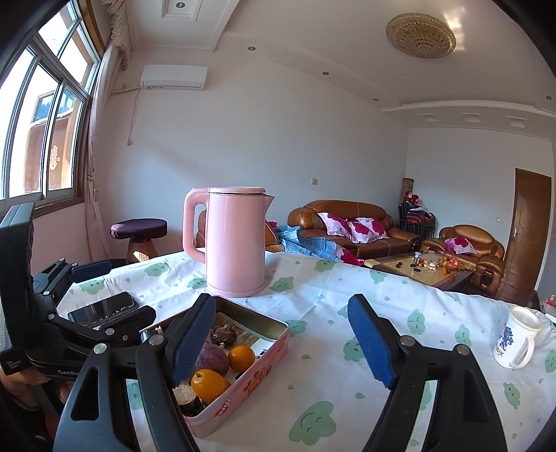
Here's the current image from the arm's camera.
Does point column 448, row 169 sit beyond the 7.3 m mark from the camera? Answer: Nope
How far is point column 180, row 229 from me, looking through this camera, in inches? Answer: 91.7 in
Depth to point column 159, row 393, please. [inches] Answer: 1.9 in
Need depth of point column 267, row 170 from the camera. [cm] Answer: 266.7 cm
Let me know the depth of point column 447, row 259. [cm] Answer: 167.1 cm
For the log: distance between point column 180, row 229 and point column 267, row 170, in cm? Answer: 131.8 cm
